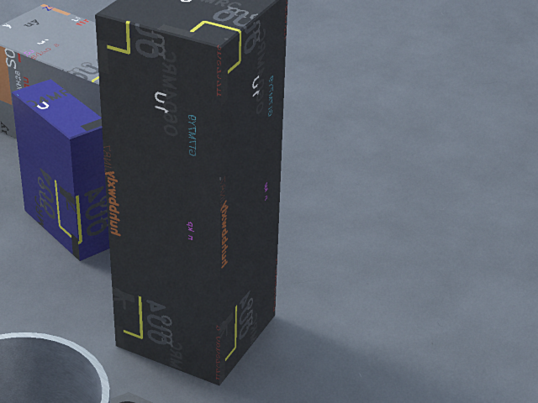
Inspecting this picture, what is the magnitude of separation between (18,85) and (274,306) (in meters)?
0.252

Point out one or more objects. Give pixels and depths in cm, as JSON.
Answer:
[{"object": "box", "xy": [62, 167], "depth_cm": 67.5}]

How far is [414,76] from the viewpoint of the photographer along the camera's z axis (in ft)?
2.974

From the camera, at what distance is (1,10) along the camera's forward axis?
98.2 centimetres

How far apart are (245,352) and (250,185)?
0.109 m

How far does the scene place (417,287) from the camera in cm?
69.3

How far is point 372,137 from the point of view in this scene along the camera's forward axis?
0.831 m

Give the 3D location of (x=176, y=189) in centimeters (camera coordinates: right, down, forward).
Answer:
(-4.4, -0.6, 56.0)

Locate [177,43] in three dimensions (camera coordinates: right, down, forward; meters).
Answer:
(-0.040, -0.070, 0.515)

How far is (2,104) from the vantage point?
2.644 ft

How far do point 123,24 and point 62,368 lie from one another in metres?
0.155

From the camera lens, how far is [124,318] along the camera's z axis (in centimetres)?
62.7

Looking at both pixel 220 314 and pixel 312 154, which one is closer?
pixel 220 314

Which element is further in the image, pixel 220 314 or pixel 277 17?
pixel 220 314

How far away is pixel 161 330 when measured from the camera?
0.618 m

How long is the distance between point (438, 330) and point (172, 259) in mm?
168

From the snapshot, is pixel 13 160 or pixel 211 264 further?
pixel 13 160

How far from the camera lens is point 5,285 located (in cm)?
68.4
